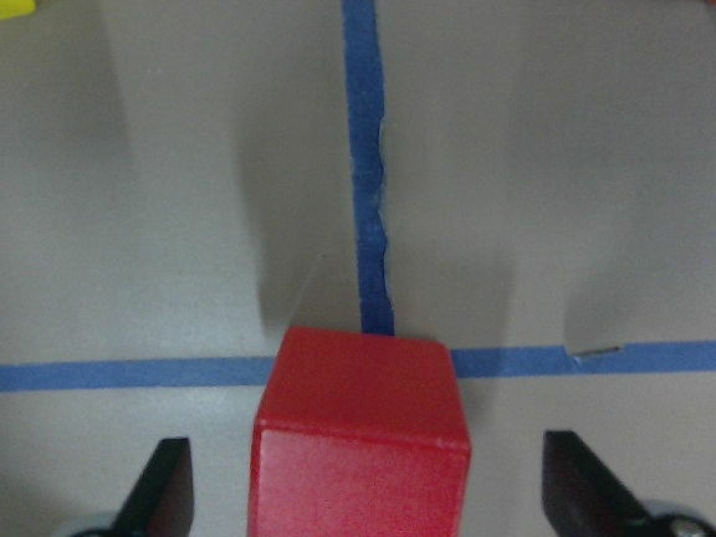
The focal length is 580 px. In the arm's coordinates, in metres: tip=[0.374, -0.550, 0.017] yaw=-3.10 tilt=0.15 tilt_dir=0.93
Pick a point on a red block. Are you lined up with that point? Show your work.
Red block: at (363, 438)
Spot straight below the gripper: (363, 448)
Error right in the image ≈ 0.001 m
Error up in the image ≈ 0.020 m
Image right, in the arm's axes = (cos(yaw), sin(yaw)) = (cos(-3.10), sin(-3.10)) = (-0.999, -0.042)
Image up, in the arm's axes = (-sin(yaw), cos(yaw)) = (0.042, -0.999)
Move = error right × image right + error up × image up = 0.001 × (-0.999, -0.042) + 0.020 × (0.042, -0.999) = (0.000, -0.020) m
Target = tip + move = (0.374, -0.550) + (0.000, -0.020) = (0.374, -0.570) m
Length of the move = √(0.000² + (-0.020)²) = 0.02000 m
Lined up (within 0.02 m)? 0.02000 ≥ 0.02, so no
